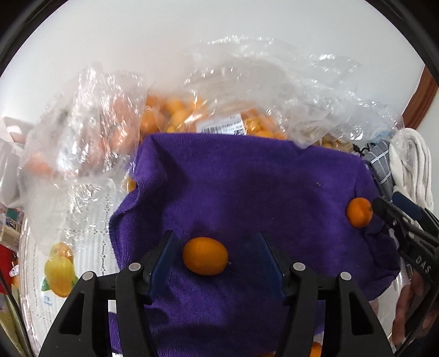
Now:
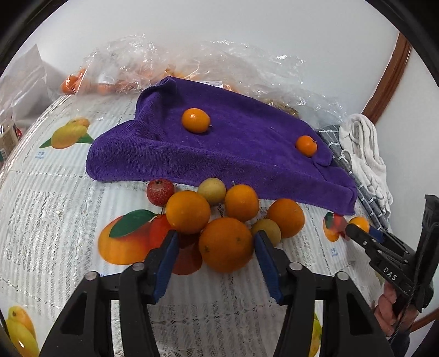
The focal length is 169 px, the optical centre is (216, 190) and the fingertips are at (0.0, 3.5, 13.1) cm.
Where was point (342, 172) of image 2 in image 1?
[392, 243]
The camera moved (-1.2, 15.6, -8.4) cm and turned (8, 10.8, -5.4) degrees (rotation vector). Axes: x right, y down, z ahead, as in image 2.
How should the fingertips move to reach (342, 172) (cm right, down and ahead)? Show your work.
Same point in image 1: (392, 243)
Lens distortion: too large to triangulate
Depth ~ 24.5 cm
Right of the camera ~ 23.0 cm
Down from the camera ~ -3.4 cm
From the fingertips = (right, down, depth) - fingertips = (23.0, -3.4, 24.5) - (0.0, 3.5, 13.1) = (23.0, -6.9, 11.4) cm
Between the fingers? no
